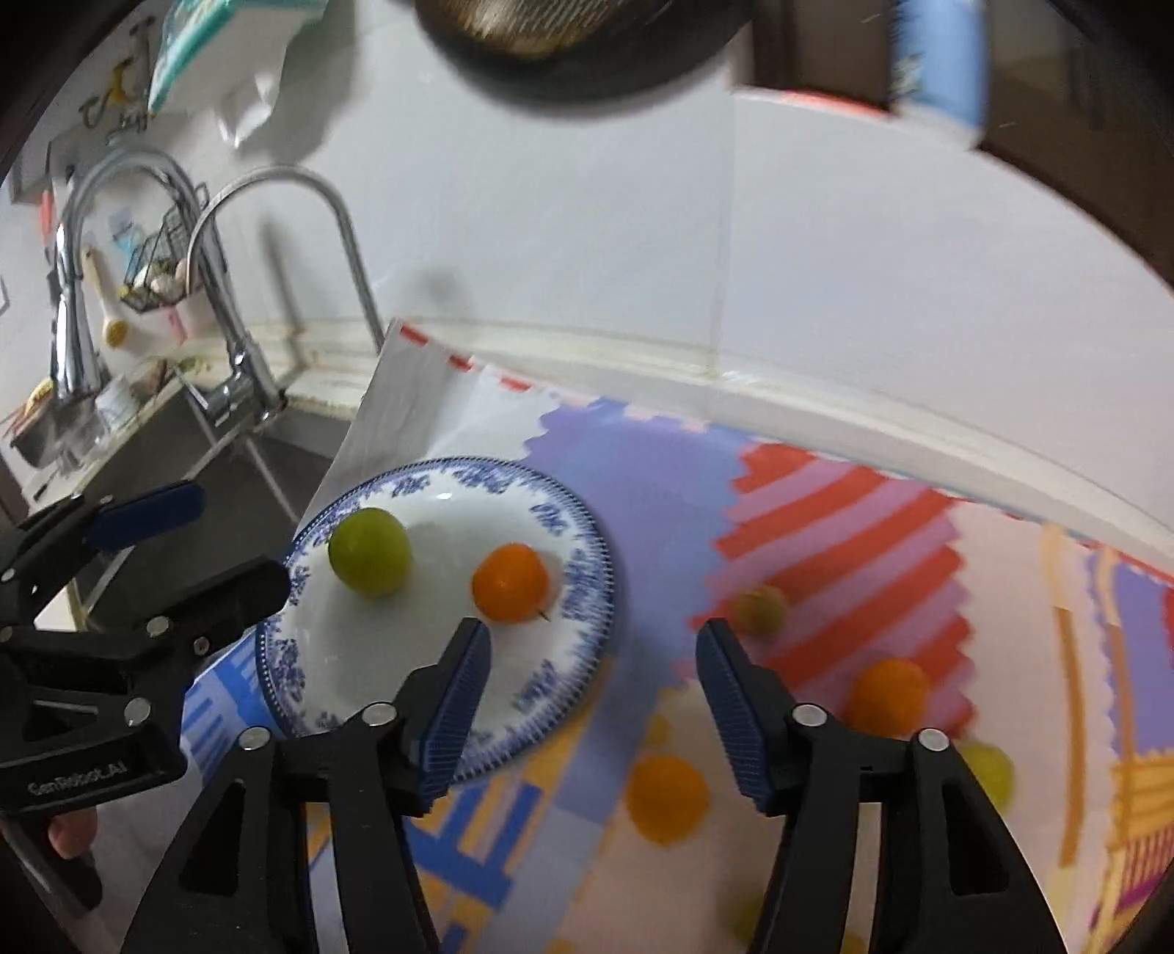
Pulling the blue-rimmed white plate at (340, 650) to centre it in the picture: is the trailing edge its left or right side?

Left

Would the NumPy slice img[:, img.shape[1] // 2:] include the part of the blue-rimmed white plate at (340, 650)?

No

